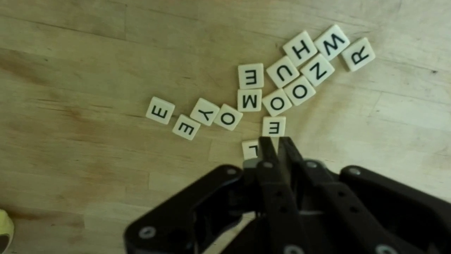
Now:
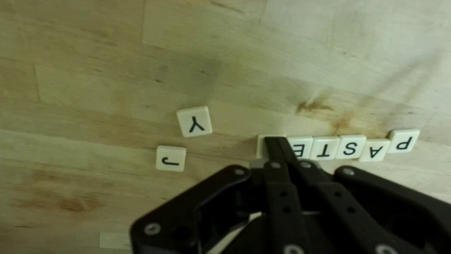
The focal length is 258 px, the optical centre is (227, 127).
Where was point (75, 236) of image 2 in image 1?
out of view
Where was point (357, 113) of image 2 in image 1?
hidden
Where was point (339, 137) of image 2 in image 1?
hidden
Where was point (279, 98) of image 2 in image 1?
hidden
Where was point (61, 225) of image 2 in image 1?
out of view
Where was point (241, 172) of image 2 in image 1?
on the gripper
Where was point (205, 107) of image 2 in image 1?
hidden
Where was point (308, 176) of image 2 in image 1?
on the gripper
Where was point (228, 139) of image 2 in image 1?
hidden
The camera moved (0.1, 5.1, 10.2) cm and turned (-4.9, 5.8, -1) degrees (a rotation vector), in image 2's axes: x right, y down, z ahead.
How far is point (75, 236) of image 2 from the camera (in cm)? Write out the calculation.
In image 1: out of view, so can't triangulate
Depth ≈ 21.3 cm
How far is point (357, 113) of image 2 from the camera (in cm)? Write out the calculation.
In image 1: hidden, so can't triangulate
Depth ≈ 16.6 cm
